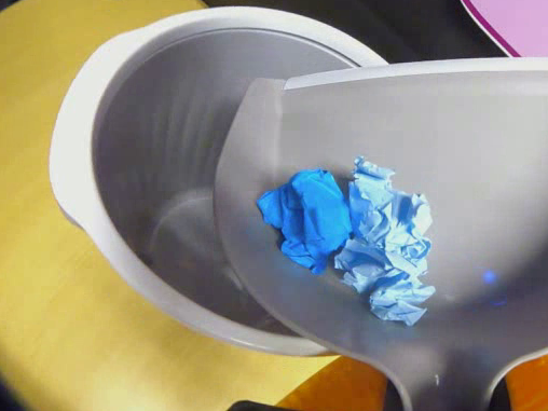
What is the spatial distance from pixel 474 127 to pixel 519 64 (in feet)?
0.153

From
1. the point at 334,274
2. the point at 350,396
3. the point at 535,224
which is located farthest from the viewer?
the point at 334,274

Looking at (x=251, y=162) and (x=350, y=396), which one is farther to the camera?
(x=251, y=162)

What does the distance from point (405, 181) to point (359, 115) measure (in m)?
0.048

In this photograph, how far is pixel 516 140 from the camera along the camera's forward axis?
0.424ft

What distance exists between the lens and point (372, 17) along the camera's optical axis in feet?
0.960

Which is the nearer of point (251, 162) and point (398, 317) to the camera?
point (398, 317)

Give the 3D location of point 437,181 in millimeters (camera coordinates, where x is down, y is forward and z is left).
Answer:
(-13, 150, -77)

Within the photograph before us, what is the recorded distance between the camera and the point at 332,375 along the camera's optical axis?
4.24 inches

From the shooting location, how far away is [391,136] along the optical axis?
0.164 m

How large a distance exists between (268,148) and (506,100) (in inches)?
5.18

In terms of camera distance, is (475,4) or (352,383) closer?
(352,383)

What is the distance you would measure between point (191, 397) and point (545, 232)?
0.391m

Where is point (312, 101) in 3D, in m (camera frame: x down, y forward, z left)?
(-0.066, 0.190, -0.019)

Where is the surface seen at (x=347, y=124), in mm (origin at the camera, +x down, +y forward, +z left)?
(-49, 177, -38)

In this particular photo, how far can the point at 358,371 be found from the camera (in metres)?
0.108

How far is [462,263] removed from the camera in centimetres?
13.9

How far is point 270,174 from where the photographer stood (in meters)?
0.194

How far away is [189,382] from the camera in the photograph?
0.339 meters

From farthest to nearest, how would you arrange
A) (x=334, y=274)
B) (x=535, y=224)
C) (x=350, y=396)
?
(x=334, y=274) → (x=535, y=224) → (x=350, y=396)

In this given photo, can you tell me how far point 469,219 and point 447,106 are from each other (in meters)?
0.066

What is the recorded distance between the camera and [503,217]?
13.1 cm

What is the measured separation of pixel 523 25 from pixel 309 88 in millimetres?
188
